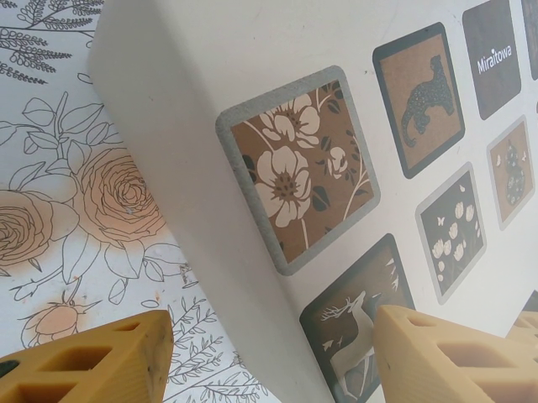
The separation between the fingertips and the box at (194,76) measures 2.7 in.
